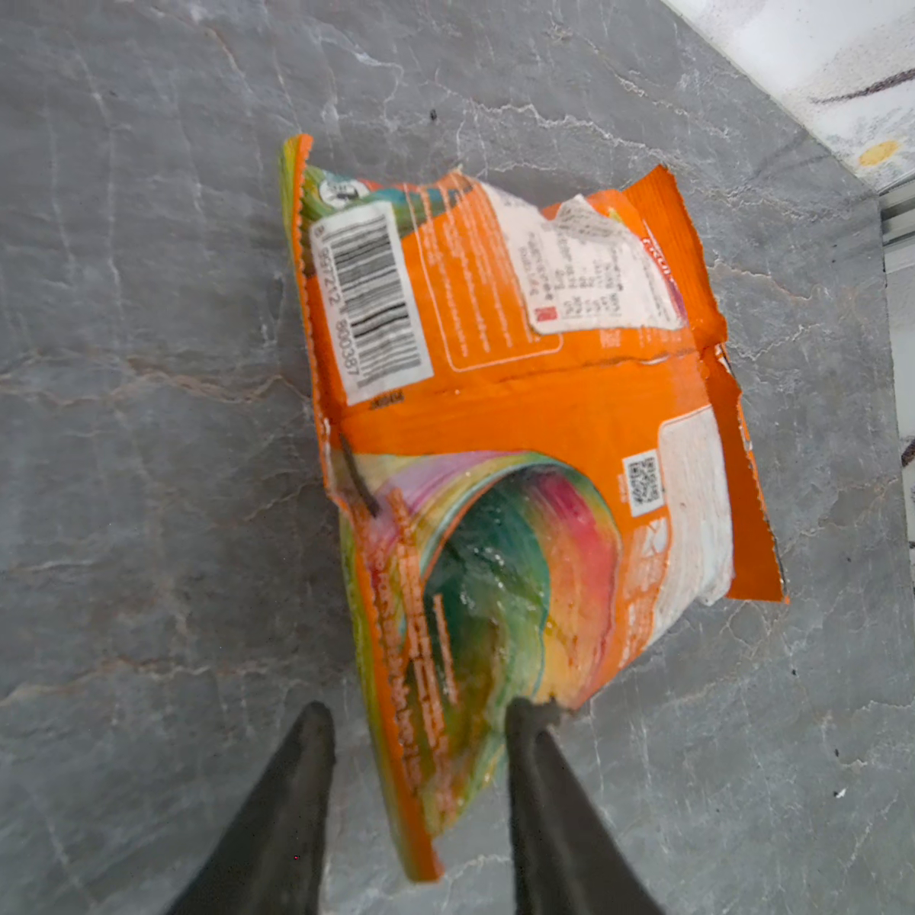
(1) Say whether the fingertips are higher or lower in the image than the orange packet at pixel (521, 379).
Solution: lower
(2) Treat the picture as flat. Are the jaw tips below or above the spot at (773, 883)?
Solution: above
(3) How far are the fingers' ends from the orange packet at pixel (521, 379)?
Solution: approximately 65 millimetres
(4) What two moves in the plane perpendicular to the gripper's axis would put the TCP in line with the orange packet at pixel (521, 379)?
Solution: right: 22 millimetres and up: 52 millimetres
